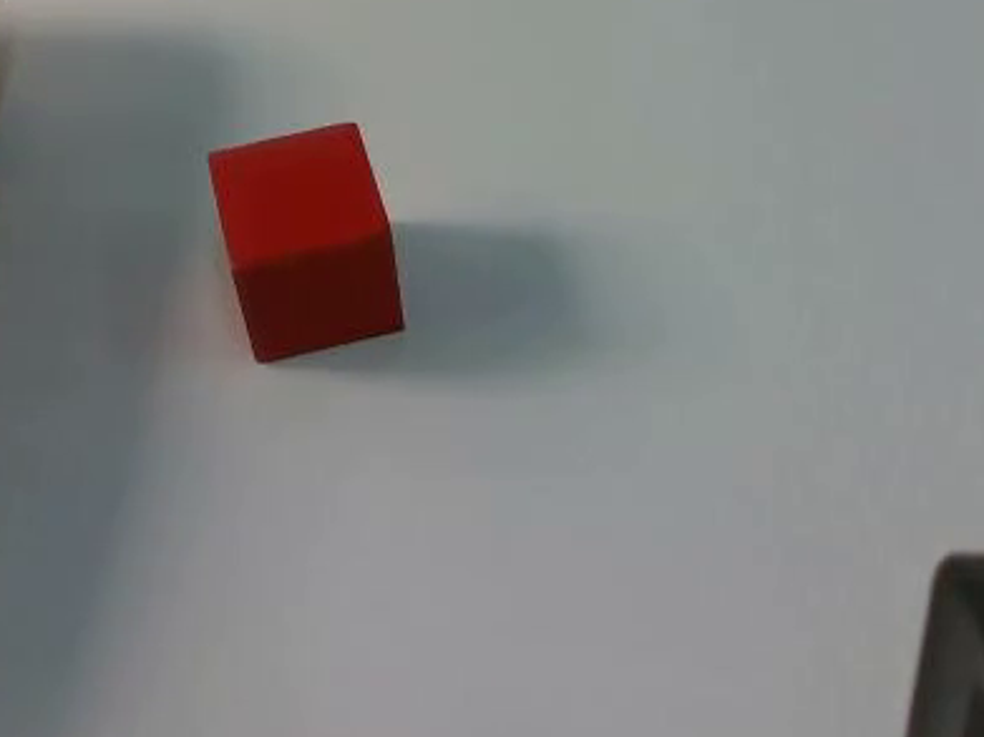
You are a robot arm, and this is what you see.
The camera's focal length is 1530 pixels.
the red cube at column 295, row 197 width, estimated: 4.9 centimeters
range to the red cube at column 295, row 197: 46.9 centimeters
